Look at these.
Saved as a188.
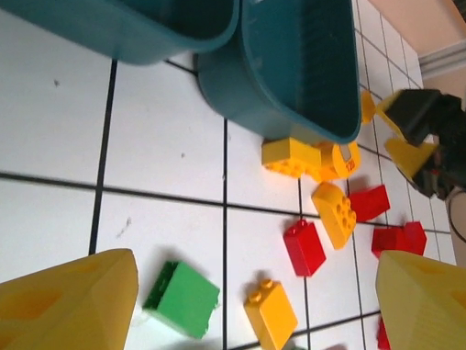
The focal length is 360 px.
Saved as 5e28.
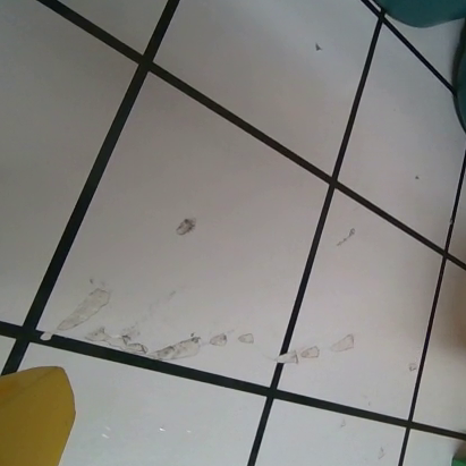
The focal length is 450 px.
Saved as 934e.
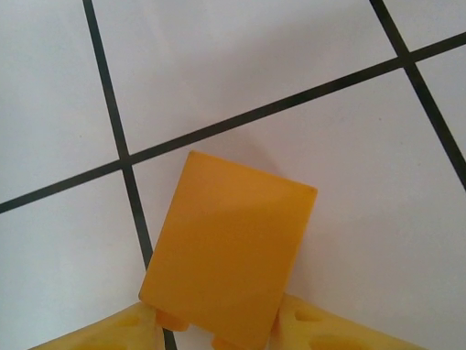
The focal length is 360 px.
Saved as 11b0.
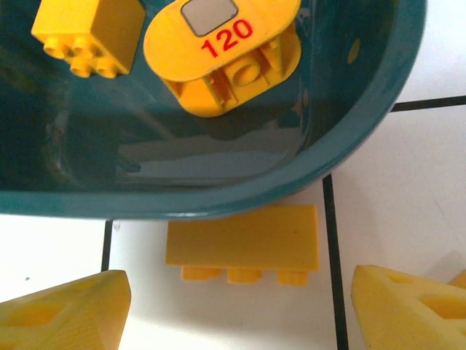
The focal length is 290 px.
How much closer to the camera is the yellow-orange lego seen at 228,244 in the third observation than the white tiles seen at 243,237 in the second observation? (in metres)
0.105 metres
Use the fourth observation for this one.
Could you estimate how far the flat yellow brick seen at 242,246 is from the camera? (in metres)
about 0.089 metres
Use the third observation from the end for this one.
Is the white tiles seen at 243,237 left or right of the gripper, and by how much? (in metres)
left 0.020 metres
